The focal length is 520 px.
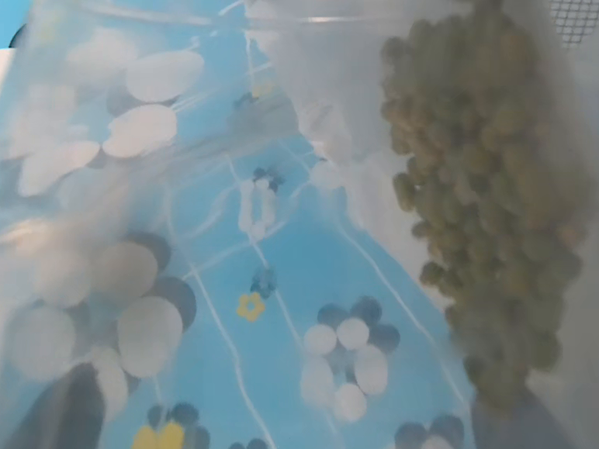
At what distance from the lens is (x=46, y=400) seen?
9.2cm

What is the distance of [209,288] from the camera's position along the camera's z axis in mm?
137

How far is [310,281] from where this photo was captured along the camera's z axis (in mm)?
139

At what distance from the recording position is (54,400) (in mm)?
97

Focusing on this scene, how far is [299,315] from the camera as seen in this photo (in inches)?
5.27

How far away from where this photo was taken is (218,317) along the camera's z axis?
5.23 inches

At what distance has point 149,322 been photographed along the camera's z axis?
5.06 inches

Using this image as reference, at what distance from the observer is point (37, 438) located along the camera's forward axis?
0.08 metres

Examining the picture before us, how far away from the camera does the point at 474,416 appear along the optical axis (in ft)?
0.50
